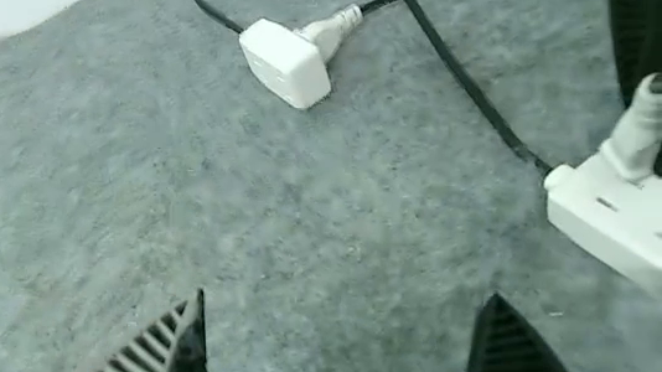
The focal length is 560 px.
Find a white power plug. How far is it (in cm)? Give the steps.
Pixel: (288, 58)
Edge pixels: (300, 29), (312, 105)
Size in the image = sqrt((312 - 300)^2 + (105 - 29)^2) = 77 px
True size ≈ 3.8 cm
Distance from the camera = focal length * true size / size in the image = 560 * 3.8 / 77 = 27.6 cm
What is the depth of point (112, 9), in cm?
39.7
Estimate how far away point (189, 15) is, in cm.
36.1
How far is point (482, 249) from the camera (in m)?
0.211
